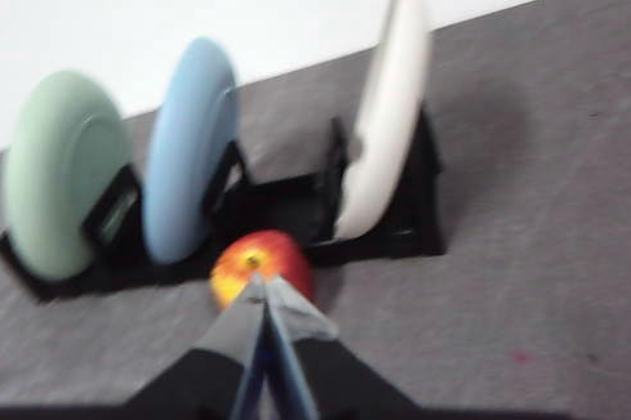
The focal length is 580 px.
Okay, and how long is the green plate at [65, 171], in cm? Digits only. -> 17.4
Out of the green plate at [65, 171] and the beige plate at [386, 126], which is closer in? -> beige plate
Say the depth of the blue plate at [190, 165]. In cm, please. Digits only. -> 41.8
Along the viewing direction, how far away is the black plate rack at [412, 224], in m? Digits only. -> 0.435
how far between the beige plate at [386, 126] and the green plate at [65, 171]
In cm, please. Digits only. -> 27.1
